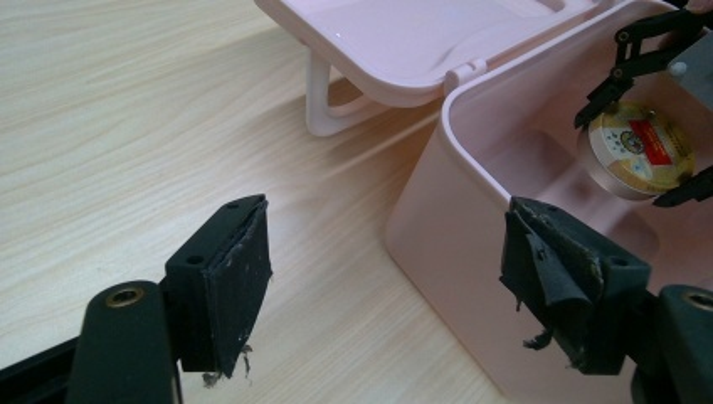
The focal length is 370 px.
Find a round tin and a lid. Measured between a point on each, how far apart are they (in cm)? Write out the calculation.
Round tin: at (634, 147), depth ≈ 24.6 cm
Lid: at (394, 42), depth ≈ 22.0 cm
Difference across the image ≈ 17.6 cm
Depth difference = 24.6 − 22.0 = 2.6 cm
Straight-line distance = √(difference across the image² + depth difference²) = √(17.6² + 2.6²) = 17.8 cm
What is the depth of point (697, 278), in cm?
27.2
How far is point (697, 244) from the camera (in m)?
0.274
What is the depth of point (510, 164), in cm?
31.1
